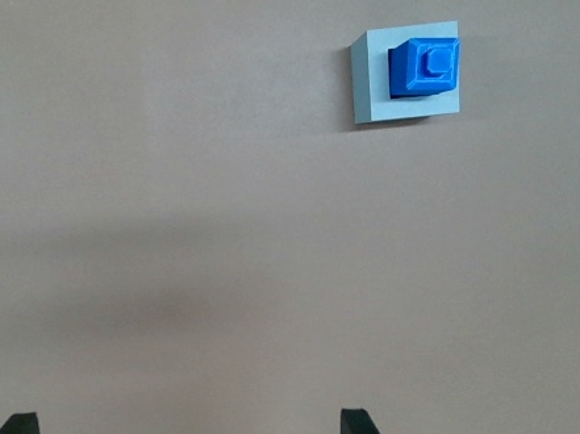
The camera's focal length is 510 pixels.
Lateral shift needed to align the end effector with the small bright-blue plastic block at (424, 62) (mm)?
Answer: Right 187 mm.
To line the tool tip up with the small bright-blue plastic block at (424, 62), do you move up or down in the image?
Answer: Up.
